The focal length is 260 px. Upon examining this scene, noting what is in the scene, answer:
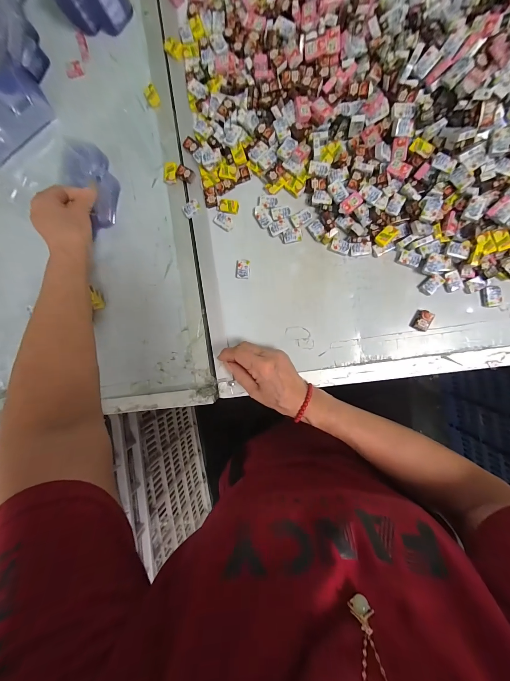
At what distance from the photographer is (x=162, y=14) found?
394 millimetres

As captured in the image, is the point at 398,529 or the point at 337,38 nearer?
the point at 398,529

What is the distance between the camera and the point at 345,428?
31.1 centimetres

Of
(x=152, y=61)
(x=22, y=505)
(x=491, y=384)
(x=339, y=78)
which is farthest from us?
(x=491, y=384)

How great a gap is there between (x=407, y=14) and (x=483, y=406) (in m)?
0.91

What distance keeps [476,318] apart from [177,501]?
3.151ft

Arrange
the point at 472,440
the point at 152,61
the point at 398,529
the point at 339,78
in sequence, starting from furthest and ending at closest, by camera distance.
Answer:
the point at 472,440 → the point at 152,61 → the point at 339,78 → the point at 398,529

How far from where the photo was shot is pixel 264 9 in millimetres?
340

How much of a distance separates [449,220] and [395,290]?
101mm

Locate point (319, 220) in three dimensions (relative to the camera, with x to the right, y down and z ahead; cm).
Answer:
(8.8, -16.3, 36.1)

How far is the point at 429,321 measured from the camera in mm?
343

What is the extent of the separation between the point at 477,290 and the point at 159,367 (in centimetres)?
45.2

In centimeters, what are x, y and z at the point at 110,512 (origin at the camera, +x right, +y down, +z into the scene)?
(-11.2, 13.3, 20.5)

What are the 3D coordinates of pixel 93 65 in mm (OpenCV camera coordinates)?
(-254, -433, 416)

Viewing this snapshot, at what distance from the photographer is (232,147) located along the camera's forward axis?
0.36m

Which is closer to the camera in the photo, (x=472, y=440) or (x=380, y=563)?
(x=380, y=563)

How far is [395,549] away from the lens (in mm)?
199

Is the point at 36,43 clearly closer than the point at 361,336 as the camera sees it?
No

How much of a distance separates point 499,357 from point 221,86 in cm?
52.2

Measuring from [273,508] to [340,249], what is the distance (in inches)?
12.50

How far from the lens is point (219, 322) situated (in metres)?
0.39

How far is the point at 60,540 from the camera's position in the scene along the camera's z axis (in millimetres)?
175

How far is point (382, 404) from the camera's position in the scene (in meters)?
0.52
